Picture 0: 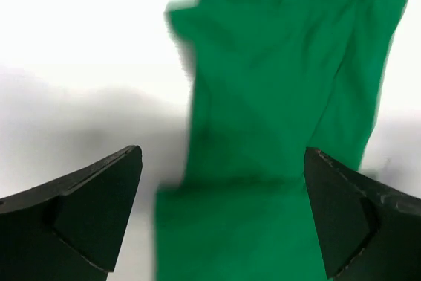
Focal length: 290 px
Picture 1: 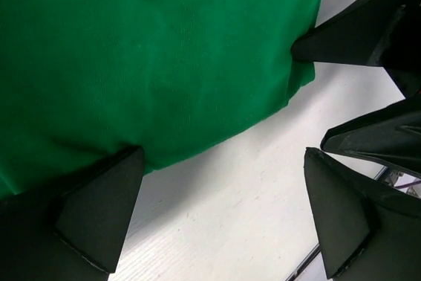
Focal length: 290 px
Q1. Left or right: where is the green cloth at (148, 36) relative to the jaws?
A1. left

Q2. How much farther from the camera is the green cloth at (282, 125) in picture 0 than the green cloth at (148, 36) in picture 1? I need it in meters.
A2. 0.144 meters

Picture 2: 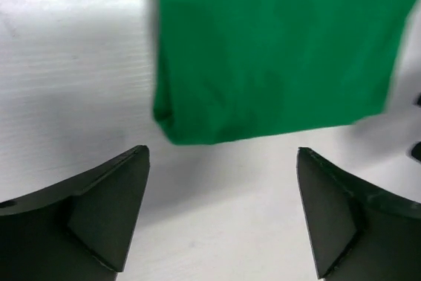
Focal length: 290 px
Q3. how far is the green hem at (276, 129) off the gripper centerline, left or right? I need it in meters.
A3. 0.039 meters right

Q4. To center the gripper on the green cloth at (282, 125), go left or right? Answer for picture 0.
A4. right

